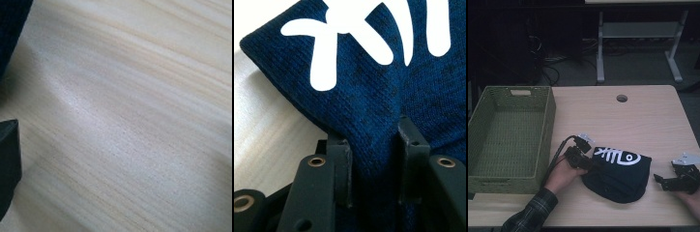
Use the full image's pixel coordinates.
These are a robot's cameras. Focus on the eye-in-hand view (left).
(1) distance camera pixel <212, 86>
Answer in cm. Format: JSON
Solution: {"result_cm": 12.6}
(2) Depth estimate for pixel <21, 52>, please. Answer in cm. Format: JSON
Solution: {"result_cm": 13.0}
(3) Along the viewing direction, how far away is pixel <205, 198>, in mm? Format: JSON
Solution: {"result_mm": 101}
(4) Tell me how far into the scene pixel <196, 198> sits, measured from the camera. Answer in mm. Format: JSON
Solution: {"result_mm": 101}
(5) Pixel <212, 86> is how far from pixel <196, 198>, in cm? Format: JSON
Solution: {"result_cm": 5.2}
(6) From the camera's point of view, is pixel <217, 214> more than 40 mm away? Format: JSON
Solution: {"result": true}
